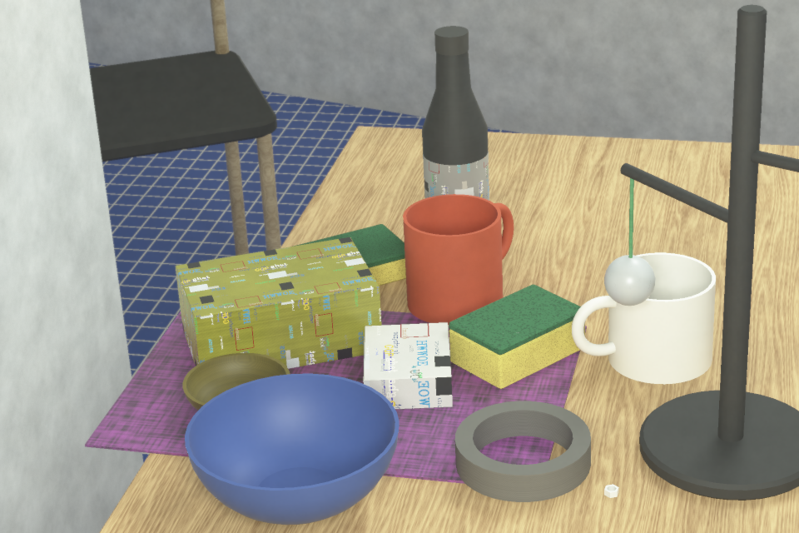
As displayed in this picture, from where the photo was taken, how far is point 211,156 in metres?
4.085

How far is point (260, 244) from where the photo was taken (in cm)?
364.3

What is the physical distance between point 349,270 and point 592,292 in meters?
0.236

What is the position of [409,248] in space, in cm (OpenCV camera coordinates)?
(0.9, -1.6, 148.6)

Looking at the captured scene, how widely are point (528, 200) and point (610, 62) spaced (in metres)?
2.264

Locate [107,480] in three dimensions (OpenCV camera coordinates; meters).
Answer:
(-0.364, 0.266, 2.113)

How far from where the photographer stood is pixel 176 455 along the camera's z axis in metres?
1.334

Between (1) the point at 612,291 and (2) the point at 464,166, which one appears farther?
(2) the point at 464,166

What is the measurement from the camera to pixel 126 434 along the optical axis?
1361mm

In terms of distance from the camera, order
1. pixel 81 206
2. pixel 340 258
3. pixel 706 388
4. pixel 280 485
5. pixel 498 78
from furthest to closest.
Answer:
1. pixel 498 78
2. pixel 81 206
3. pixel 340 258
4. pixel 706 388
5. pixel 280 485

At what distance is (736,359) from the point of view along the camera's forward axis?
4.123 ft

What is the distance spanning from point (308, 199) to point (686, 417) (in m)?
2.565

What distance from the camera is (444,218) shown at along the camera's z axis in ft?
5.051

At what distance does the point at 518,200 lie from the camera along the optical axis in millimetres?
1726

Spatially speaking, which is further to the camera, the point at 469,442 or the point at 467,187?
the point at 467,187

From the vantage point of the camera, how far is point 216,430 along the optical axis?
1.290m

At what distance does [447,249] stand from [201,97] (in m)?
1.776
